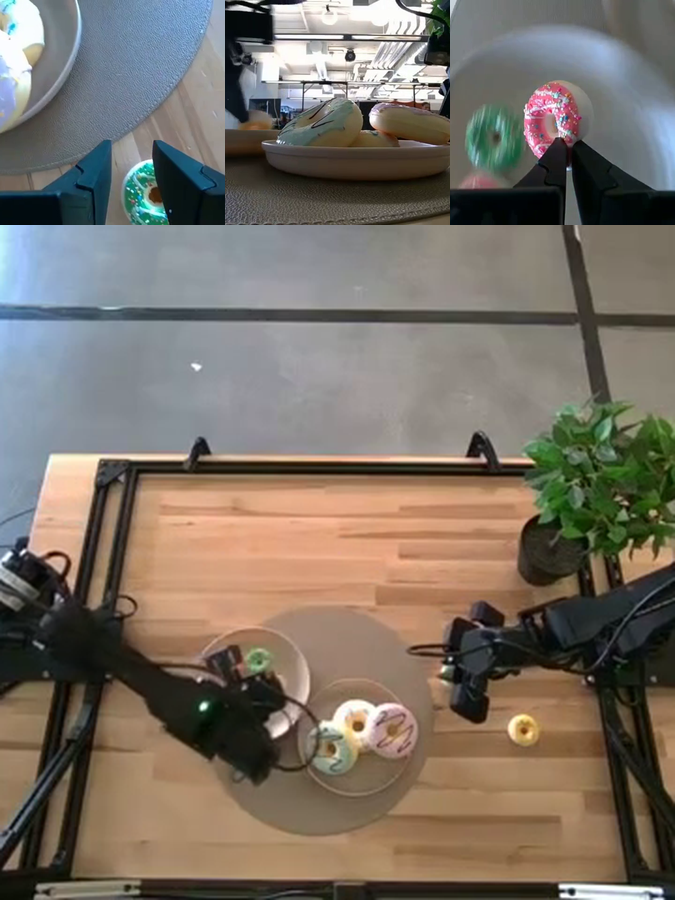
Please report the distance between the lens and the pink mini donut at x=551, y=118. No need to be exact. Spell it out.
eleven centimetres

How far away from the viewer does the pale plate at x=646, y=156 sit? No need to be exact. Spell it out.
fourteen centimetres

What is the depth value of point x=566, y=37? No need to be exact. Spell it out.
fourteen centimetres

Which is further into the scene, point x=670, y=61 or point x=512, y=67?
point x=512, y=67

